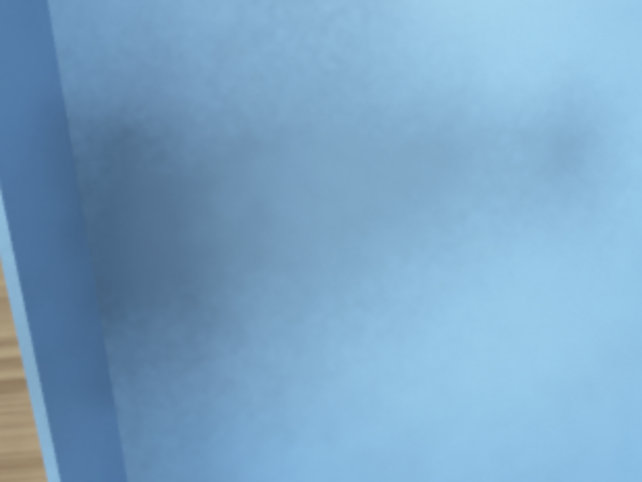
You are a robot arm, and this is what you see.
* **nearer item, the spot at pixel (609, 381) vs the tray near (404, 55):** the tray near (404, 55)
* **the tray near (404, 55) ↔ the spot at pixel (212, 381) distance:** 11.9cm
* **Euclidean the spot at pixel (611, 418)–the spot at pixel (63, 1):** 20.5cm
* **the spot at pixel (611, 418) z-depth:** 25.0cm
* **est. distance the spot at pixel (5, 429) to the spot at pixel (526, 350):** 16.9cm
* **Distance (the spot at pixel (609, 381), the spot at pixel (451, 177)):** 8.6cm
* **farther of the spot at pixel (212, 381) and the spot at pixel (451, 177):** the spot at pixel (212, 381)
